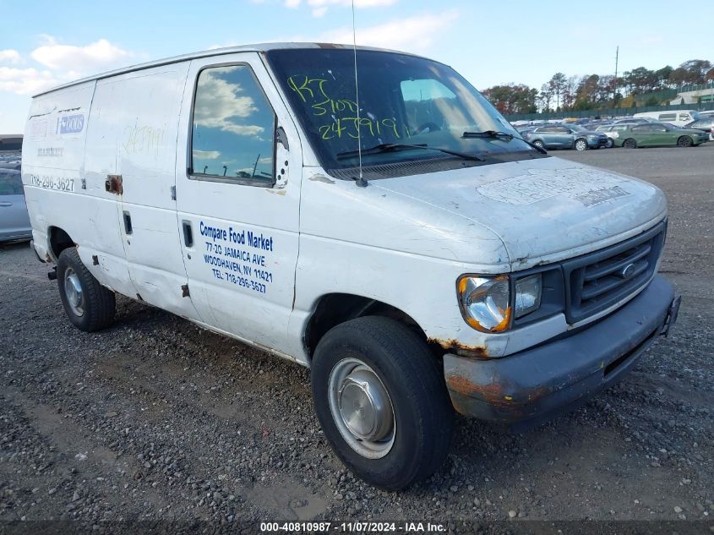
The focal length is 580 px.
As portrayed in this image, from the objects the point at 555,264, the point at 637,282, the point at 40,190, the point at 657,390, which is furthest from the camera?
the point at 40,190

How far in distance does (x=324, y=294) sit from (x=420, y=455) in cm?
91

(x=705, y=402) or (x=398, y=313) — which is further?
(x=705, y=402)

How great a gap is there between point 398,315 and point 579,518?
1.27 meters

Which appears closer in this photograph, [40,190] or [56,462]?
[56,462]

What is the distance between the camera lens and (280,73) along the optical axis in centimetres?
323

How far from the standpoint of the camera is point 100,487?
311cm

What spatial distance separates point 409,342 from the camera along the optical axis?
2711 millimetres

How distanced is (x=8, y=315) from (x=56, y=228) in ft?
4.27

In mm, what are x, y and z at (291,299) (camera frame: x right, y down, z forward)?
(-356, 176, 3184)

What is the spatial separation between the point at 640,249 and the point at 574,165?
86 centimetres

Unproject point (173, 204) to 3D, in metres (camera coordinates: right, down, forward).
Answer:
(-1.21, -0.41, 3.84)

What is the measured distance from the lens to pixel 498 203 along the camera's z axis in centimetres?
269

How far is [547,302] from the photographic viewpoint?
2.57m

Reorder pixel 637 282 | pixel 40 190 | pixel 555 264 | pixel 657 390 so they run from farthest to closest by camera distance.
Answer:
pixel 40 190 → pixel 657 390 → pixel 637 282 → pixel 555 264

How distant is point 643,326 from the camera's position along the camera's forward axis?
3002 mm

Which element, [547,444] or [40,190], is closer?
[547,444]

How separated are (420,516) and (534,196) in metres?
1.65

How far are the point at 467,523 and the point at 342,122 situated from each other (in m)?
2.15

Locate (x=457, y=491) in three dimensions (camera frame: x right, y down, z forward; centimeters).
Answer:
(51, 114, 295)

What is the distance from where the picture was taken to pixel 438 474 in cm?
307

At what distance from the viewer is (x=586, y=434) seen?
3.37 m

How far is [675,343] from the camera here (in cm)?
444
